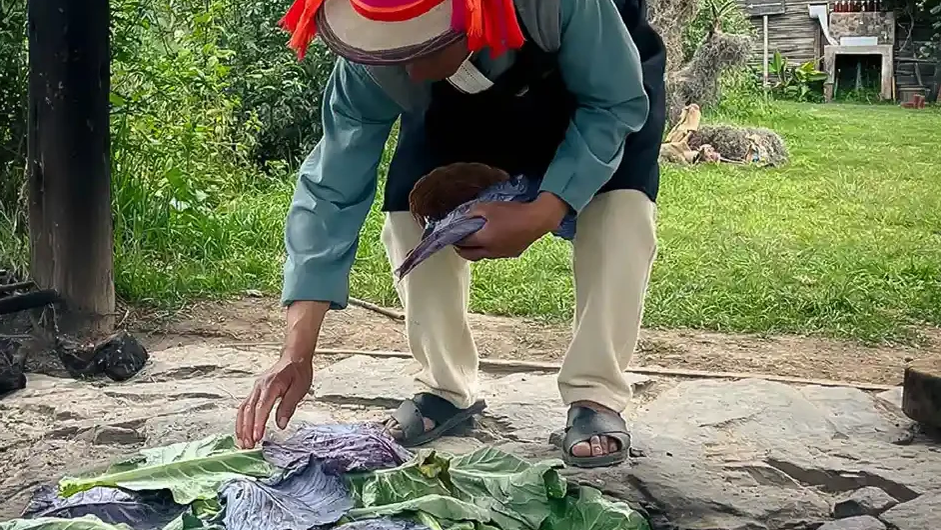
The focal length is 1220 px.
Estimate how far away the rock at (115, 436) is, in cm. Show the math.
Edges: (91, 437), (144, 437)
Real size ≈ 13.9 cm
Size in the image = 144 − 91 = 53 px
Distance = focal length × real size / size in the image = 1220 × 13.9 / 53 = 320.0 cm
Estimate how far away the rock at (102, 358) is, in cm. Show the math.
Edges: (61, 360), (147, 351)
Real size ≈ 28.6 cm
Size in the image = √((147 − 61)² + (360 − 351)²) = 86 px
Distance = focal length × real size / size in the image = 1220 × 28.6 / 86 = 405.7 cm
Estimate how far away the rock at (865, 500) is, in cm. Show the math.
Edges: (833, 505), (899, 502)
Real size ≈ 14.6 cm
Size in the image = √((899 − 833)² + (505 − 502)²) = 66 px
Distance = focal length × real size / size in the image = 1220 × 14.6 / 66 = 269.9 cm
